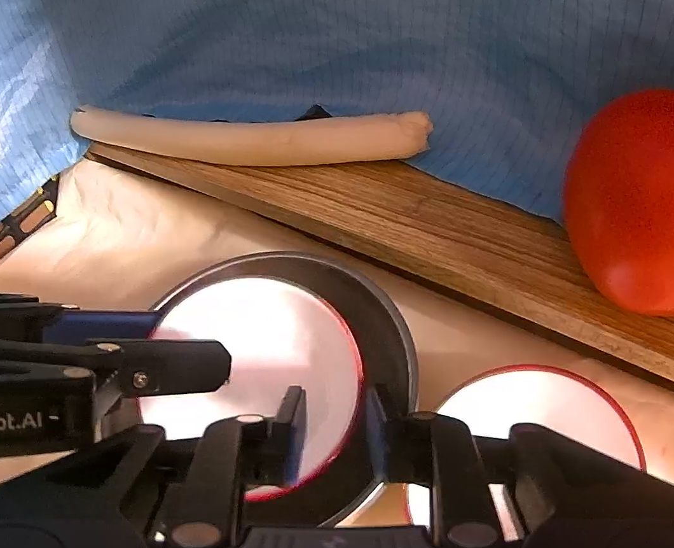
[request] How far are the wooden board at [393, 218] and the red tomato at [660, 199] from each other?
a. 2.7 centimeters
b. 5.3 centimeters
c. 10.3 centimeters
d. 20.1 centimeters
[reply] c
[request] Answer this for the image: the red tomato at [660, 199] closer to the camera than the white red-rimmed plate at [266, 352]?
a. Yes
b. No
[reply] a
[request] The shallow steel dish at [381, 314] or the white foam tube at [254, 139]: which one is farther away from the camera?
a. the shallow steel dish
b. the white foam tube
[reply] b
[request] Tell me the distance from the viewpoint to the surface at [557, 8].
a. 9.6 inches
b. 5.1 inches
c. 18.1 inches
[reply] b
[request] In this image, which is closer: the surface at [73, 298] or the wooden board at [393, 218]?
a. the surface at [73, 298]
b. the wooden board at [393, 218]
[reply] b
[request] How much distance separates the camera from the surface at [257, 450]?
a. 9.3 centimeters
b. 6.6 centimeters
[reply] a
